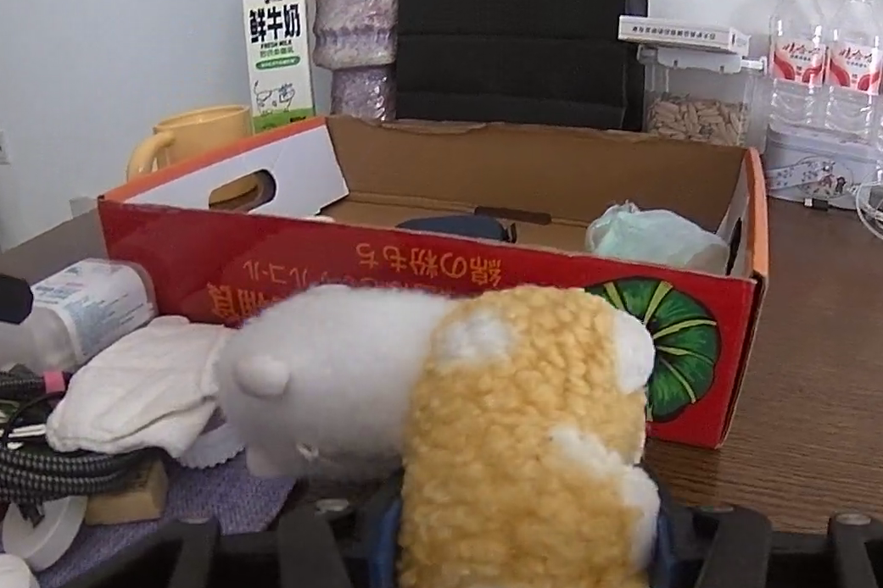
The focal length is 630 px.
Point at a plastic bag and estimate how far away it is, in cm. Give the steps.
Pixel: (629, 232)
Endpoints: (589, 226), (727, 246)
Size in pixels = √((727 - 589)² + (246 - 226)²) = 139 px
Real size ≈ 6.3 cm
Distance = focal length × real size / size in pixels = 630 × 6.3 / 139 = 28.6 cm
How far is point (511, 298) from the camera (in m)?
0.14
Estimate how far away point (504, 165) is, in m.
0.44
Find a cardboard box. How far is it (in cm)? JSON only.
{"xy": [219, 266], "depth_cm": 26.3}
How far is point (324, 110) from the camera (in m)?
0.72
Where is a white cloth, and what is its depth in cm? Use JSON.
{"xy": [148, 392], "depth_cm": 18.7}
